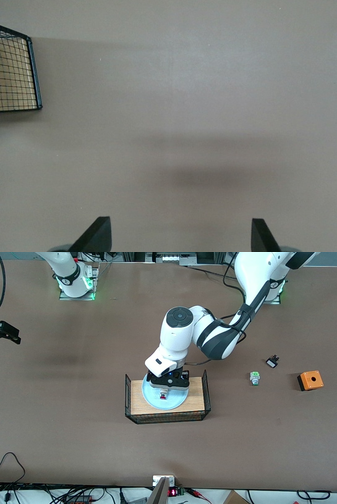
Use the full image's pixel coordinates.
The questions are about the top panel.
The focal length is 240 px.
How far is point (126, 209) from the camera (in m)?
0.580
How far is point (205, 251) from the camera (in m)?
0.598
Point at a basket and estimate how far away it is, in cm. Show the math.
Pixel: (18, 74)
Edges: (21, 33), (21, 110)
Apparent span = 110 - 33 = 77 px
Physical span ≈ 15.9 cm
Depth = focal length · physical span / apparent span = 240 · 15.9 / 77 = 49.6 cm
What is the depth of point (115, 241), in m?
0.597
